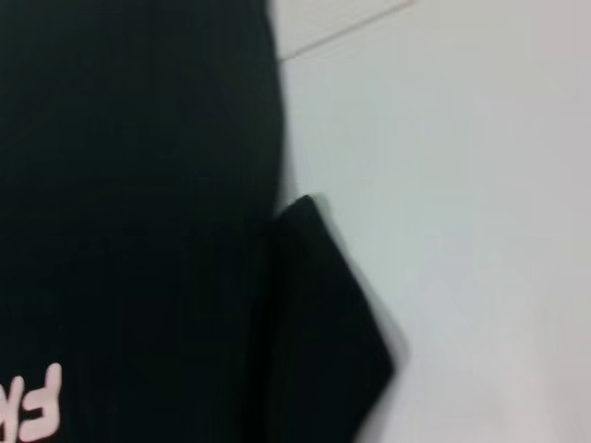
Operator: Work out how far the sleeve at (323, 323) is from the camera's viewpoint. I need it in cm.
Robot: 29.6
Operator: Which lies at a shorter distance from the camera: the spot at (72, 185) or the spot at (433, 49)?
Robot: spot at (433, 49)
Operator: Tell me the distance from the viewpoint to the spot at (248, 187). I need it in cm.
Robot: 35.8
Operator: Tell me the distance from the camera to the spot at (516, 124). I need it in cm.
Robot: 28.7
Operator: The spot at (330, 74) is how far from the camera (cm)?
Robot: 36.4
Operator: What's the distance to the spot at (66, 319) from the camera position (cm)?
Robot: 39.4
Operator: What's the camera's distance to the spot at (355, 113) (cm)?
Robot: 34.1
